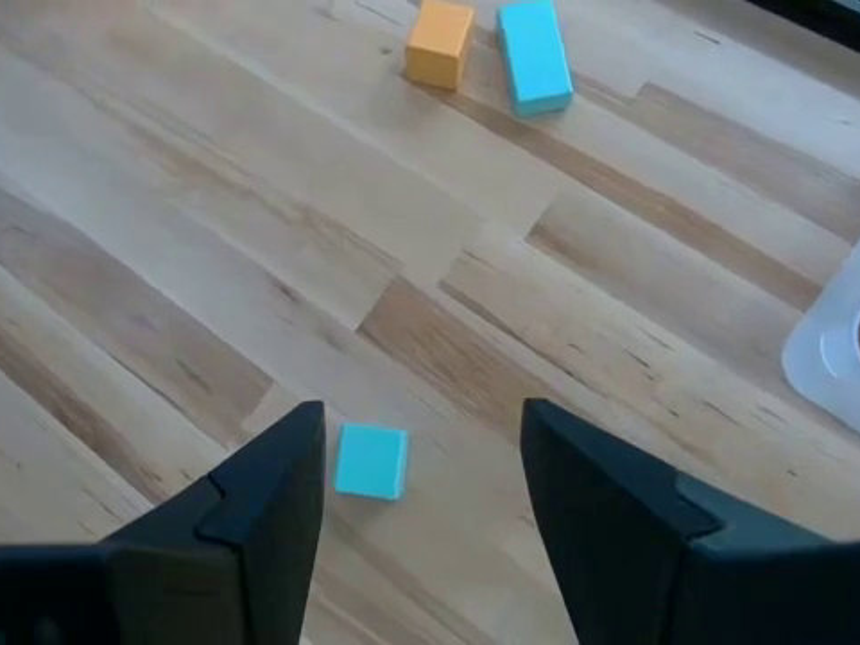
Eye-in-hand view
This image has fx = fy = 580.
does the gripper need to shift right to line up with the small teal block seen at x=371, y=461 nope
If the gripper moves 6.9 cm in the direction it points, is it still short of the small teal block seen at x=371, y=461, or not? yep
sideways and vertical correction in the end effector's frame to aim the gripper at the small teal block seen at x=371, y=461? left by 1.2 cm, down by 9.4 cm
